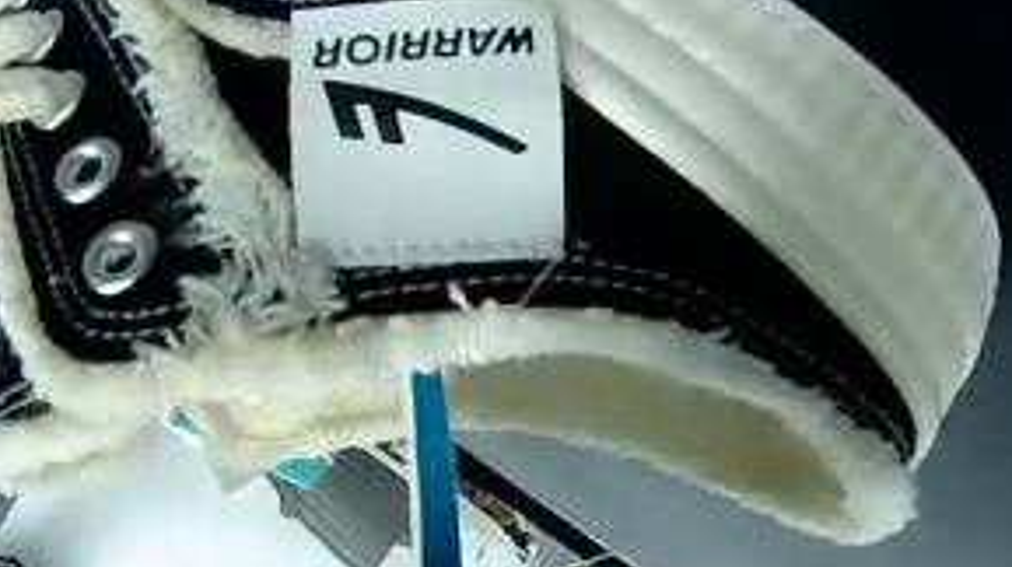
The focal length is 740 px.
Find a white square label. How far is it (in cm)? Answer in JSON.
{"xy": [425, 103], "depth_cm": 8.8}
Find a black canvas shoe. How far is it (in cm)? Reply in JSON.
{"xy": [751, 320], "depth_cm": 8.8}
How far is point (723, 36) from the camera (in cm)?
8.7
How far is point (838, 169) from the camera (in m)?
0.086
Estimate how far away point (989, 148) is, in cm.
8.1
